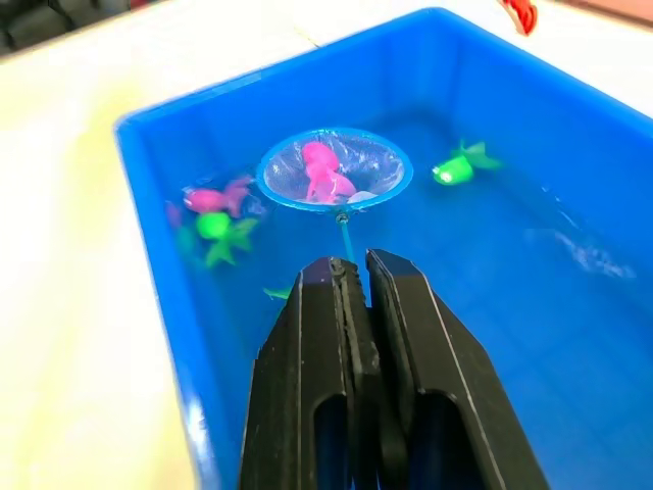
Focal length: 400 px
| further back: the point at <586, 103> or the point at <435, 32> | The point at <435, 32> |
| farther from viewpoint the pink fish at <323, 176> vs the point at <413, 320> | The pink fish at <323, 176> |
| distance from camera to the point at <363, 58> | 24.1 centimeters |
